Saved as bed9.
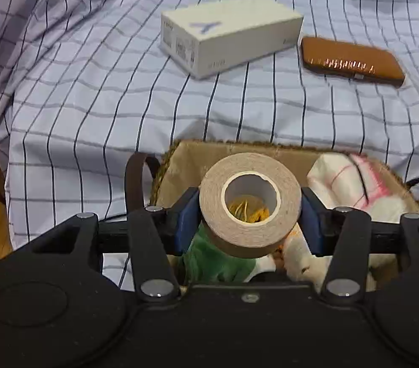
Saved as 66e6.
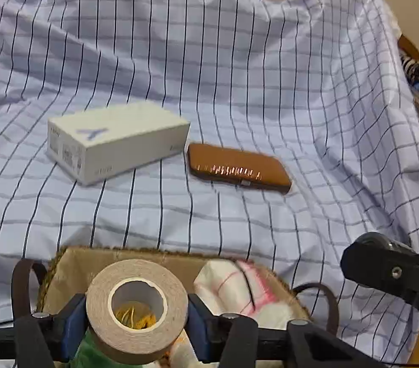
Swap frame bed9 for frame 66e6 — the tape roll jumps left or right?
Left.

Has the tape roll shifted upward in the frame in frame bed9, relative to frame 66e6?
Yes.

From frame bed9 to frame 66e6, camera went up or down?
Up.

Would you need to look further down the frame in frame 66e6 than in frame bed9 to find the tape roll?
Yes.

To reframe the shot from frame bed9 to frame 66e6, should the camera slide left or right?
Right.

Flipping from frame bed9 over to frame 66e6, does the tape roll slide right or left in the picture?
Left.

